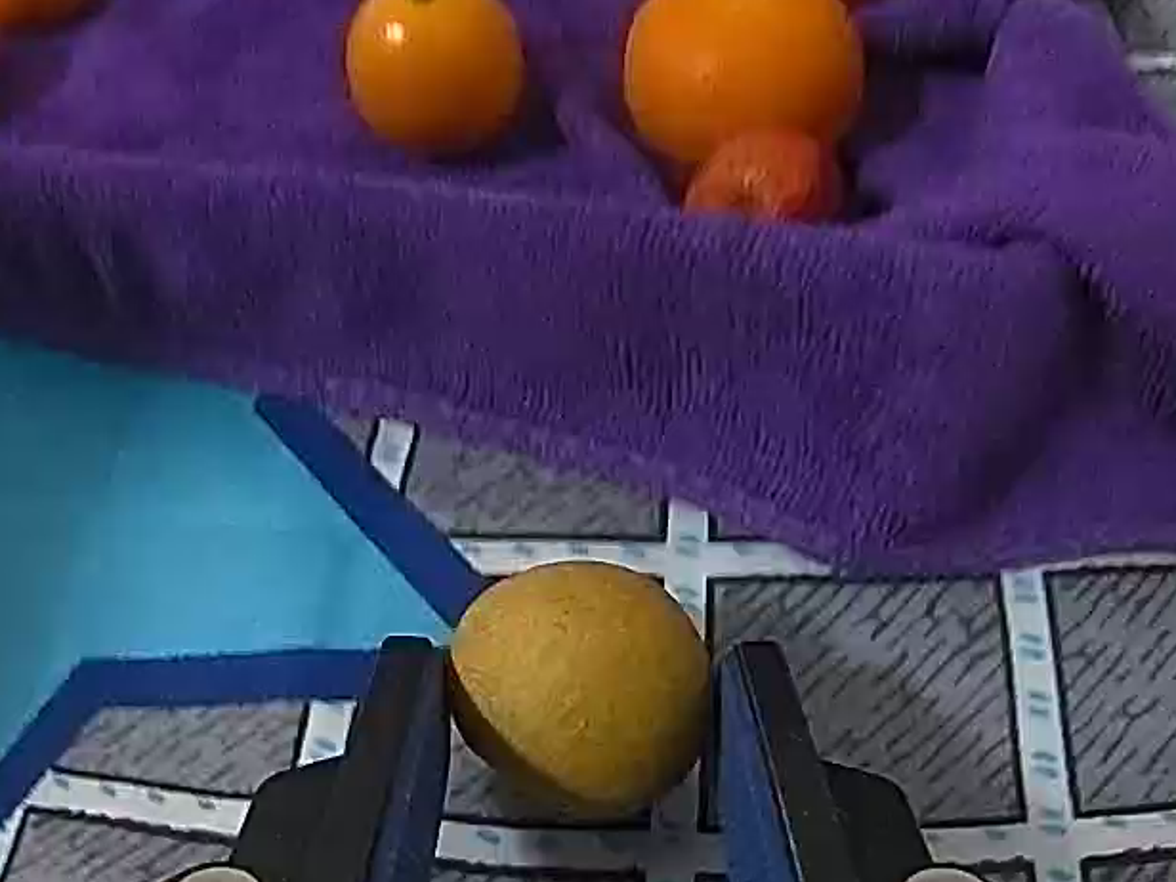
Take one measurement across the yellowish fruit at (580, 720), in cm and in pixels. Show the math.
Real span ≈ 2.5 cm
Edge pixels: (580, 562), (580, 810)
Apparent span = 810 − 562 = 248 px
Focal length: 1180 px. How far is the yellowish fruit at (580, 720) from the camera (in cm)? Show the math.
Depth = focal length × real span ÷ apparent span = 1180 × 2.5 ÷ 248 = 11.9 cm
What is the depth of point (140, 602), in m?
0.153
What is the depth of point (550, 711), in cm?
10.8
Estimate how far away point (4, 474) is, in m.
0.172
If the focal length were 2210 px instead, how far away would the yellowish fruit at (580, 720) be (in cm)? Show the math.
Depth = focal length × real span ÷ apparent span = 2210 × 2.5 ÷ 248 = 22.3 cm
